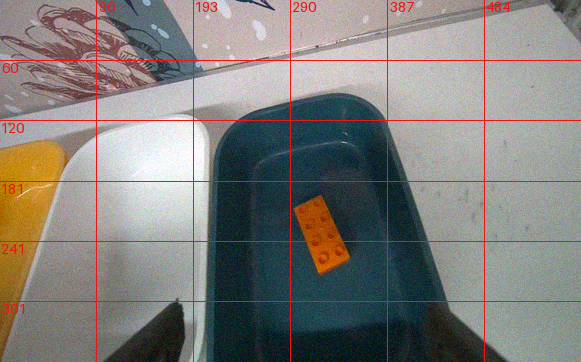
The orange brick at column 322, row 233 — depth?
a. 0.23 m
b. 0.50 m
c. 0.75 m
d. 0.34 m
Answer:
a. 0.23 m
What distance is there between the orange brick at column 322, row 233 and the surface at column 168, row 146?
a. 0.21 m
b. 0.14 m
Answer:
a. 0.21 m
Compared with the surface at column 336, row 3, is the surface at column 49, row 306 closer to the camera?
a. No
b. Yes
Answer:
b. Yes
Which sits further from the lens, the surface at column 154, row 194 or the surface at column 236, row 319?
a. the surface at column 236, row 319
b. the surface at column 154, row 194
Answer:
b. the surface at column 154, row 194
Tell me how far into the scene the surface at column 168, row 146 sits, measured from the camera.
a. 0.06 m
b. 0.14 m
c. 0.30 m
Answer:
c. 0.30 m
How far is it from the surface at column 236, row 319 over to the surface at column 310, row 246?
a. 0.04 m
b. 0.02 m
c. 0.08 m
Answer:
c. 0.08 m
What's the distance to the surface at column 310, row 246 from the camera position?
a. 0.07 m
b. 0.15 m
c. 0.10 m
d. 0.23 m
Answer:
d. 0.23 m
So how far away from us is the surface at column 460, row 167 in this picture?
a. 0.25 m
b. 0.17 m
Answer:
a. 0.25 m
